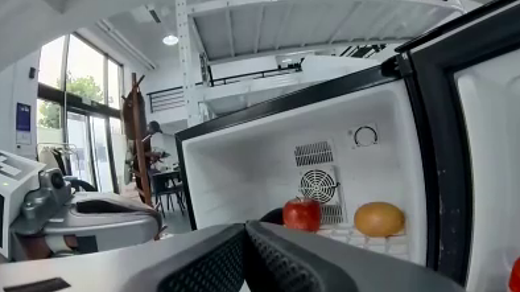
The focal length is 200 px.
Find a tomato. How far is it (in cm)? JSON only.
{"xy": [300, 214], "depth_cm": 37.0}
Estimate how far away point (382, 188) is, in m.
0.345
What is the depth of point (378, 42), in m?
1.428
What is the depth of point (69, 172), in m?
3.280
